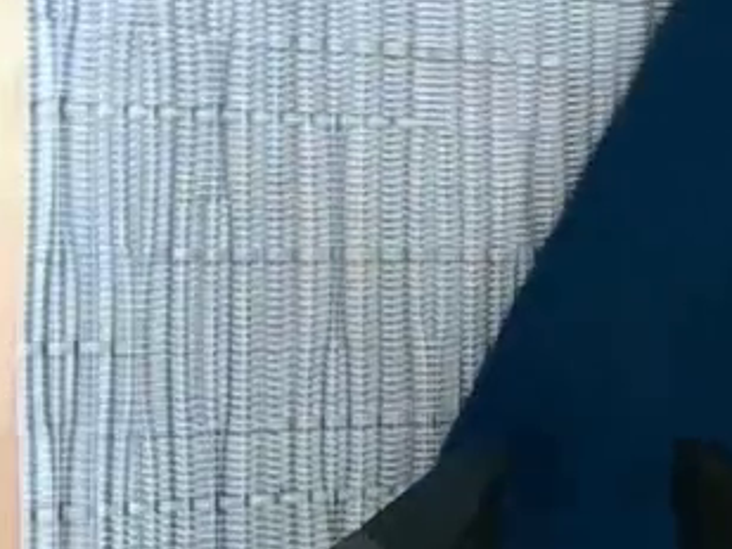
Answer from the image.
**Question:** What is the distance between the camera and point (188, 372)? Use a full sentence.
**Answer:** The estimated depth of point (188, 372) from the camera is 12.1 cm.

**Question:** Tell me the distance between point (5, 325) and point (22, 150). Use a full sentence.
**Answer:** distance from point (5, 325) to point (22, 150) is roughly 2.6 cm

**Question:** Can you tell how far point (39, 412) is from the camera? Use a full sentence.
**Answer:** The distance from the camera to point (39, 412) is 12.0 cm.

**Question:** Could you check which is nearer to the camera, point (688, 474) or point (254, 394)? Use a full sentence.
**Answer:** In this photo, of point (688, 474) and point (254, 394), the one closer to the camera is point (688, 474).

